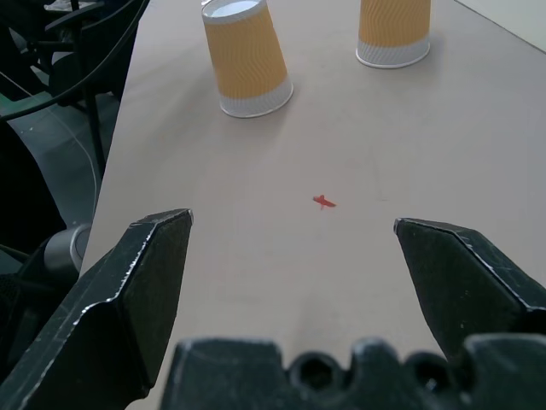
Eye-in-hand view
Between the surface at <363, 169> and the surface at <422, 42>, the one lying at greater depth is the surface at <422, 42>.
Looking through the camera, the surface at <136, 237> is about 7.1 cm away.
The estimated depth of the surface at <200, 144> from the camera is 30.6 cm.
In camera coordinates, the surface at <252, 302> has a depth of 19.7 cm.
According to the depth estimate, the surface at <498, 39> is 33.4 cm from the camera.
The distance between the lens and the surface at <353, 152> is 26.5 cm.
